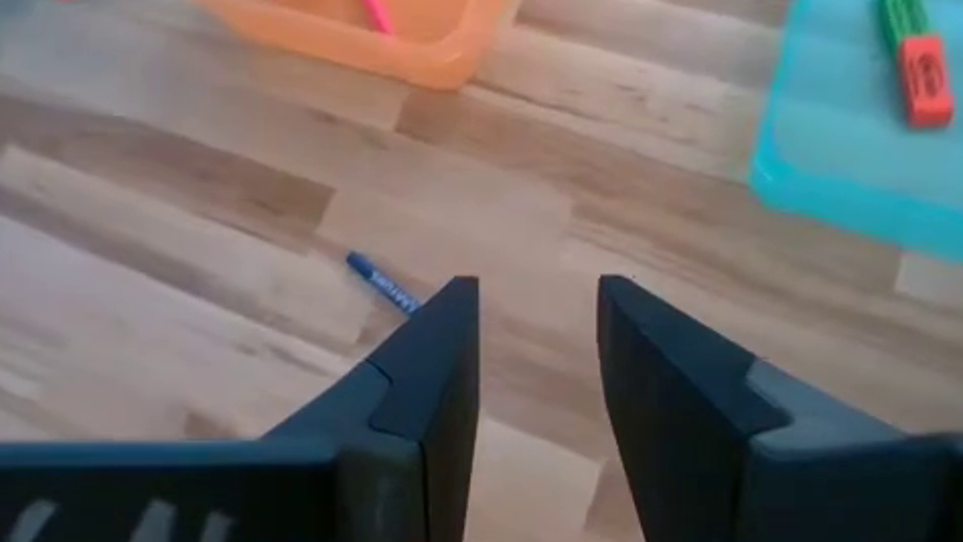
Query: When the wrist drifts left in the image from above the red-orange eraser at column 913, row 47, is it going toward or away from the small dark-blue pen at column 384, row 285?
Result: toward
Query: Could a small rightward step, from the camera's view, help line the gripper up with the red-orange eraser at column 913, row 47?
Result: yes
